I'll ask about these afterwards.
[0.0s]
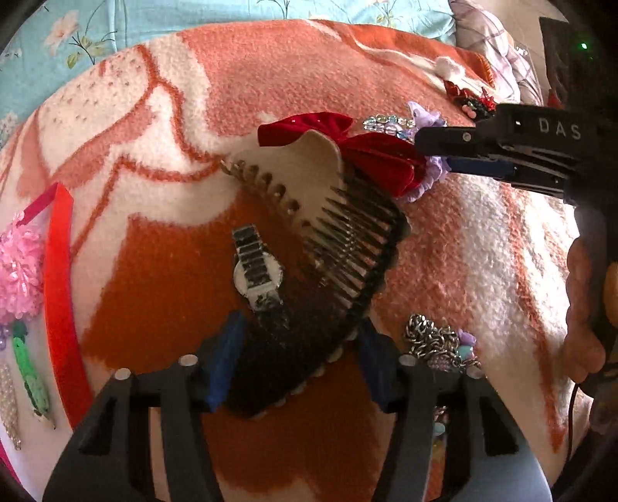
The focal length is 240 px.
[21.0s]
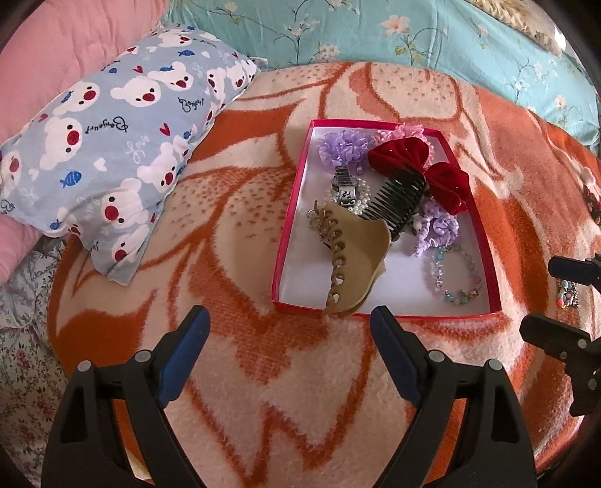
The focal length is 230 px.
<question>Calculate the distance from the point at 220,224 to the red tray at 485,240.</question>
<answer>0.300 meters.</answer>
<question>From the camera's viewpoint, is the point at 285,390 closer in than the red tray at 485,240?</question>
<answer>Yes.</answer>
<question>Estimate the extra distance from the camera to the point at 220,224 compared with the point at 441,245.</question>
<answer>0.063 meters.</answer>
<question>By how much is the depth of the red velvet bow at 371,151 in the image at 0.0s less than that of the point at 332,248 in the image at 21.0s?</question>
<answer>0.059 meters.</answer>
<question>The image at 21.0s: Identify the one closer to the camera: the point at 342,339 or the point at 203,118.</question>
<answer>The point at 342,339.</answer>
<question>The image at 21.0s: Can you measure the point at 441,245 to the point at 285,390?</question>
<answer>0.203 meters.</answer>
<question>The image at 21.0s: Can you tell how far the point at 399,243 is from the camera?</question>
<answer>0.219 meters.</answer>
